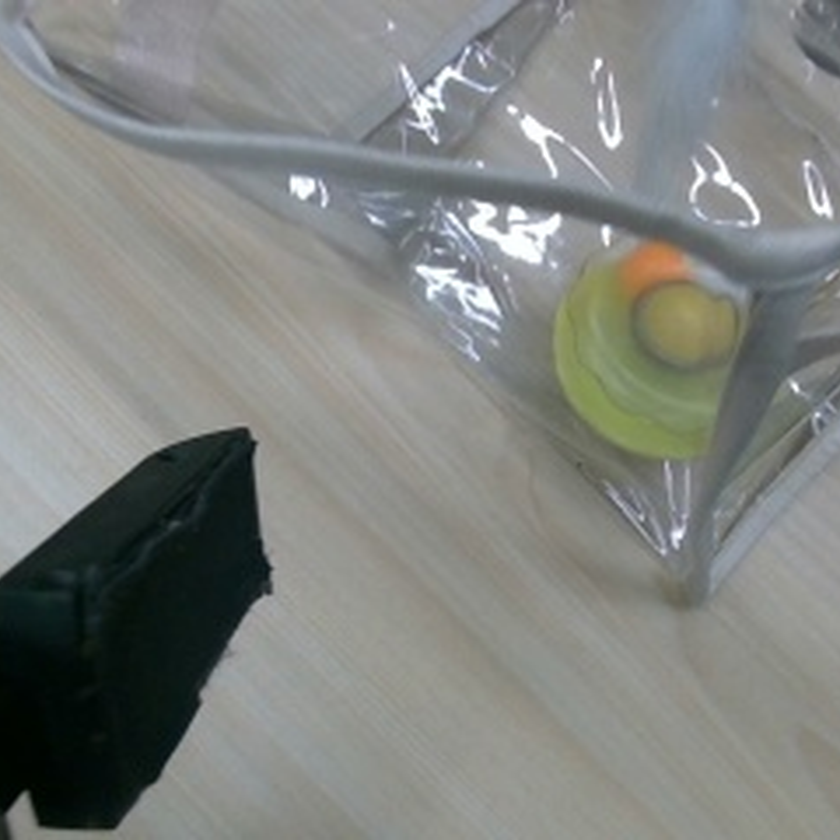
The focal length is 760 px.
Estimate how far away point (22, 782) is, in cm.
6.4
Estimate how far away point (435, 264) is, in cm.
32.7
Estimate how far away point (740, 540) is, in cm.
31.9
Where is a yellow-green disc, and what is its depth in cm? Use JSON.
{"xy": [638, 372], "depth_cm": 32.5}
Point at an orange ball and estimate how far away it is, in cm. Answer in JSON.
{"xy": [652, 267], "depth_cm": 33.1}
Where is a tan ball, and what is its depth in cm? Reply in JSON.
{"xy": [684, 323], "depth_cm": 32.7}
